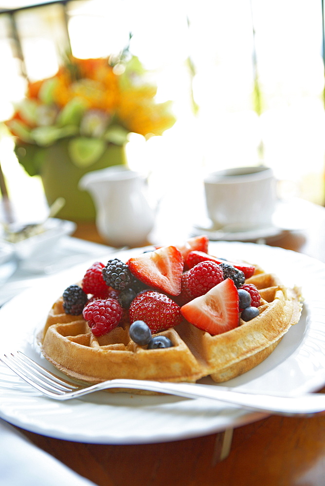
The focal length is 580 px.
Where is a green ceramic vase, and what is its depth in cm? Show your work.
Position in the image: (70, 177)
Opposite edges: (50, 205), (107, 144)
Span in the image = √((107 - 50)² + (205 - 144)²) = 83 px
Physical span ≈ 11.9 cm
Depth = focal length · physical span / span in the image = 580 · 11.9 / 83 = 83.2 cm
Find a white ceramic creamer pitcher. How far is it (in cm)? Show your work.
Position in the image: (120, 205)
Opposite edges: (102, 169), (137, 245)
Span in the image = √((137 - 102)² + (245 - 169)²) = 84 px
Physical span ≈ 10.7 cm
Depth = focal length · physical span / span in the image = 580 · 10.7 / 84 = 73.9 cm
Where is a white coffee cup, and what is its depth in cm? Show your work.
Position in the image: (241, 198)
Opposite edges: (206, 204), (275, 192)
Span in the image = √((275 - 206)² + (204 - 192)²) = 70 px
Physical span ≈ 8.4 cm
Depth = focal length · physical span / span in the image = 580 · 8.4 / 70 = 69.6 cm
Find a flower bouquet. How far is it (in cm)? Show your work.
Position in the image: (84, 123)
Opposite edges: (33, 174), (141, 65)
Span in the image = √((141 - 33)² + (174 - 65)²) = 153 px
Physical span ≈ 21.4 cm
Depth = focal length · physical span / span in the image = 580 · 21.4 / 153 = 81.1 cm
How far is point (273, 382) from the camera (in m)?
0.449
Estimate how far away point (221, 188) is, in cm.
69.7
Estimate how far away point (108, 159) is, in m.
0.829
